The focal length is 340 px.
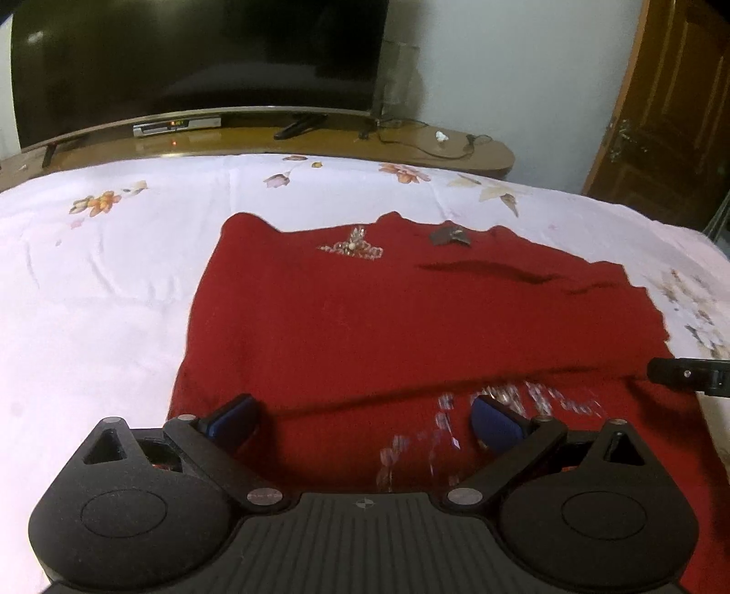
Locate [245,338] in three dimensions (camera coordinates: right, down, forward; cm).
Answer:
(-6.8, 1.4, 18.6)

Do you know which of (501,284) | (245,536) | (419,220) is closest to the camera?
(245,536)

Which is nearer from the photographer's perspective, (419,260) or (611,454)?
(611,454)

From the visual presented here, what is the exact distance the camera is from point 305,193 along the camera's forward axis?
0.351 meters

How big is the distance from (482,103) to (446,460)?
1.205 meters

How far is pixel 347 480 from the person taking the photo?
145mm

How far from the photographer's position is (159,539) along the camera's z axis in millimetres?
41

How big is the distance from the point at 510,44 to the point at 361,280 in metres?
1.167

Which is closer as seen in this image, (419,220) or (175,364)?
(175,364)

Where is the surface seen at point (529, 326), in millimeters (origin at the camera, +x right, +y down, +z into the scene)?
(118, 9, 224)

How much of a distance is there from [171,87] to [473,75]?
36.76 inches

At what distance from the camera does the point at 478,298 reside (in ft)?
0.787

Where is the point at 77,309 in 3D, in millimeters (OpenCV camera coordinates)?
(-220, -3, 191)

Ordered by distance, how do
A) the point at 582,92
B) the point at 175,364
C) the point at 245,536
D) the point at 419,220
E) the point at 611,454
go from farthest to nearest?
the point at 582,92, the point at 419,220, the point at 175,364, the point at 611,454, the point at 245,536

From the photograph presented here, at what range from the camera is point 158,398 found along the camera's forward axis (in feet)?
0.532

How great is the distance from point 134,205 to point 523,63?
48.64 inches

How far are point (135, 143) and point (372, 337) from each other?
0.947 metres

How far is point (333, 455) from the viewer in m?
0.153

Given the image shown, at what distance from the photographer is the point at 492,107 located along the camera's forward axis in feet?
3.217

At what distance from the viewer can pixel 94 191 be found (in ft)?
1.016

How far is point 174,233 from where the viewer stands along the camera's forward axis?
0.271 meters

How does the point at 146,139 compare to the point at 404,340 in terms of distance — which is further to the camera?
the point at 146,139

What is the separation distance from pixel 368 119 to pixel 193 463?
0.970 metres
